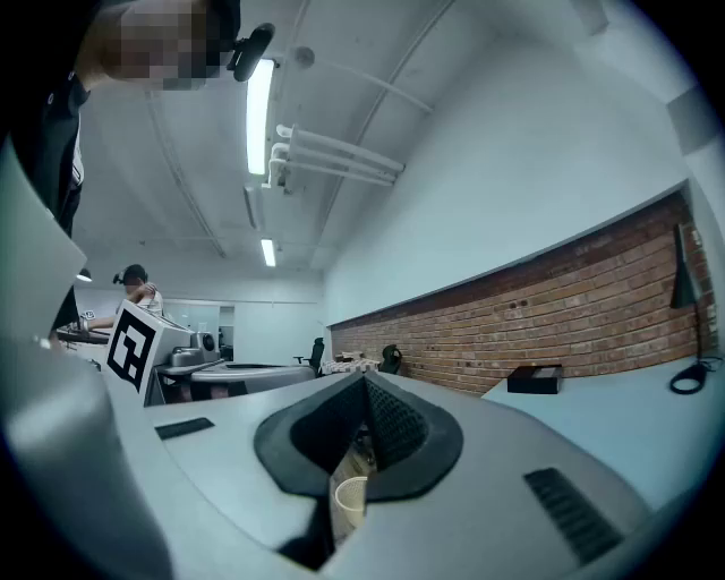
I need to know: is pixel (414,135) over 60 cm from the camera? Return a boolean. true
Of the two, pixel (299,182) and pixel (286,289), which one is farther back? pixel (286,289)
If you stretched a string from pixel (414,135) straight to pixel (286,289), how long would it be? A rough figure will do. 447 cm
ok so pixel (259,283) and pixel (383,347), which one is further away from the camera in this shot pixel (259,283)
